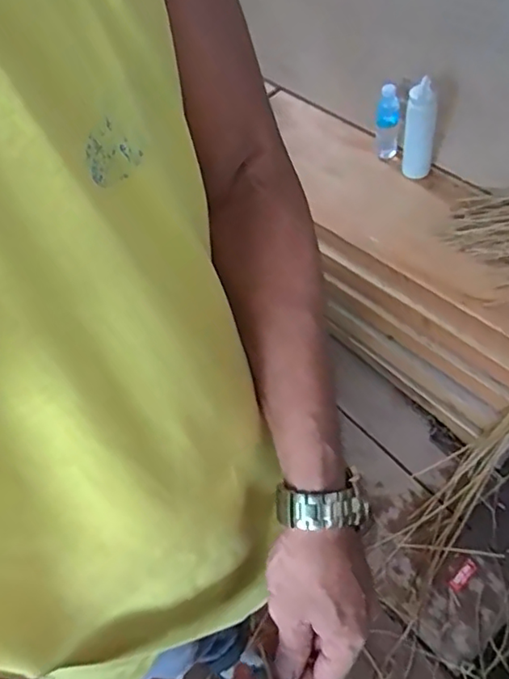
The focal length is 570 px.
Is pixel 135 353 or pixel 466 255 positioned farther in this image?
pixel 466 255

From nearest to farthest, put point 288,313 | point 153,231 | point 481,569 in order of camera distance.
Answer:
point 153,231, point 288,313, point 481,569

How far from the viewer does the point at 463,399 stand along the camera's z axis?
4.131 feet

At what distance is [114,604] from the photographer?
34.9 cm

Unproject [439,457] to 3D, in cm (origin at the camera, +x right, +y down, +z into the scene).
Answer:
(42.3, 27.0, 130.1)

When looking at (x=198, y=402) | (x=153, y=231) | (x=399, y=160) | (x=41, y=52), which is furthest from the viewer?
(x=399, y=160)

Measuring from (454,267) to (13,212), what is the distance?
117.1 centimetres

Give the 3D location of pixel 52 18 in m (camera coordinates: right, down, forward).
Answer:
(-0.066, -0.105, 0.187)

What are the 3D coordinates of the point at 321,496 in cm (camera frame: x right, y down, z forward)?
(4.3, 9.9, 36.1)

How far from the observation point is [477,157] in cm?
160.3

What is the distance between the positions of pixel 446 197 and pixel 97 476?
1.276 metres

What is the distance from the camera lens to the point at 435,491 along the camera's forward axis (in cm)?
125.8

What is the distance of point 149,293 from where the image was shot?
0.832ft

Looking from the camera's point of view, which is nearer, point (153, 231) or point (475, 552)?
point (153, 231)

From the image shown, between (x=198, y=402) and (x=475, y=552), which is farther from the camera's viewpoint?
(x=475, y=552)

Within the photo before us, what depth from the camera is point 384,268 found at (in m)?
1.303

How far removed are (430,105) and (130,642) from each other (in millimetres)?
1274

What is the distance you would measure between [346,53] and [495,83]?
0.462 m

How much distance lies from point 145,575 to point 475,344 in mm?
996

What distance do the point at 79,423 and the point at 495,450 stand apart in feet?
3.776

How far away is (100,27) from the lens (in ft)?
0.664

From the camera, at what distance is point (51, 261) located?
0.688ft

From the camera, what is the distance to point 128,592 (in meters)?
0.350
